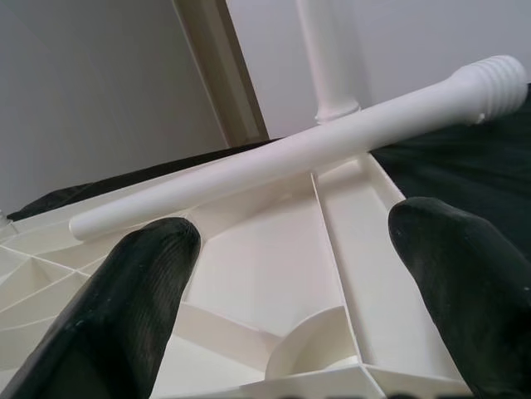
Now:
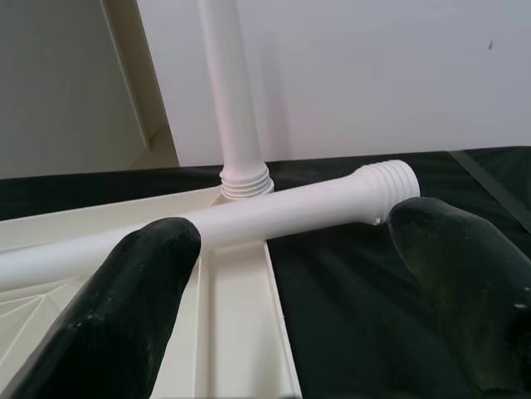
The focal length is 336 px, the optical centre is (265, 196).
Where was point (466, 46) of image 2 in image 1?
out of view
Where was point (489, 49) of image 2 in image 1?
out of view
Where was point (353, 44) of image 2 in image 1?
out of view
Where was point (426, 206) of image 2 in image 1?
on the gripper
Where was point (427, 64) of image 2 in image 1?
out of view
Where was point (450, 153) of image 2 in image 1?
out of view
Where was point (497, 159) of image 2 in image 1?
out of view
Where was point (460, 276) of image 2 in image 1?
on the gripper
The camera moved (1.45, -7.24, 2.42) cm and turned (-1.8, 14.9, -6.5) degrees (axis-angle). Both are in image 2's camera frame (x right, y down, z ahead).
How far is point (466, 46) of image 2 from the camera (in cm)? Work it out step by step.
In image 1: out of view, so can't triangulate
Estimated depth ≈ 44.2 cm
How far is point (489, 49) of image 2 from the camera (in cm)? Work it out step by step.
In image 1: out of view, so can't triangulate
Estimated depth ≈ 43.9 cm
